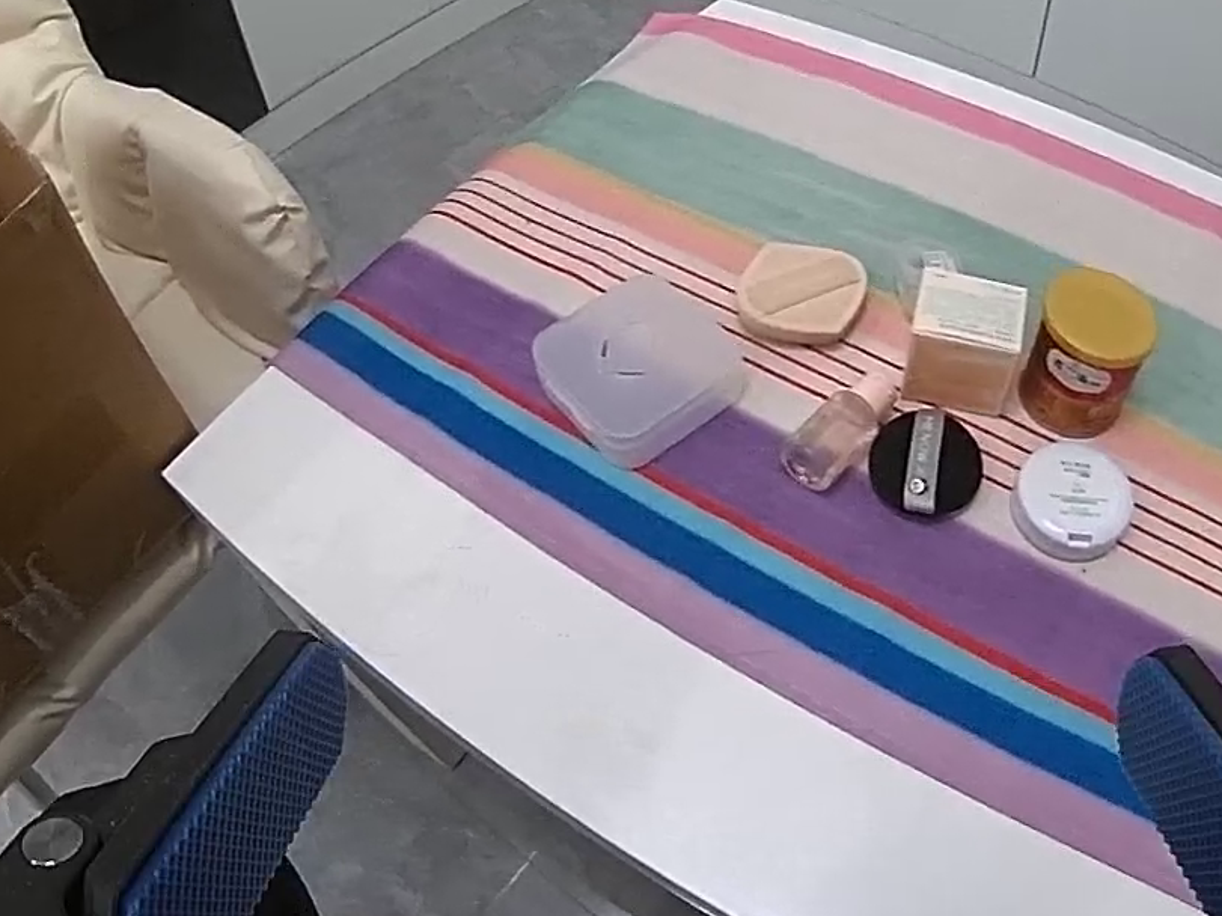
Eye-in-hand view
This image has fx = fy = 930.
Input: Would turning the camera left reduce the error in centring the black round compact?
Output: no
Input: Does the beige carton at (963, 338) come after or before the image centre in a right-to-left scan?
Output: before
